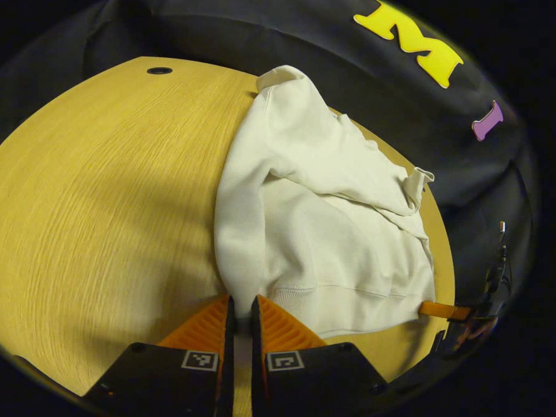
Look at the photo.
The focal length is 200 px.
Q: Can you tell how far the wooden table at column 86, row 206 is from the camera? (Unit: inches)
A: around 4in
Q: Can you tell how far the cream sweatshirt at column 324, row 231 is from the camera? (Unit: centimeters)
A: around 19cm
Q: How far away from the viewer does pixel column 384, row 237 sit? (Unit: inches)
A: around 10in
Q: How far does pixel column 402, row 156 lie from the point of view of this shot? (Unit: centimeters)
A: around 63cm
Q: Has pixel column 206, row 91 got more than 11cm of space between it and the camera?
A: yep
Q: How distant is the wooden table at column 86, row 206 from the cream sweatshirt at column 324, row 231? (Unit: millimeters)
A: around 224mm
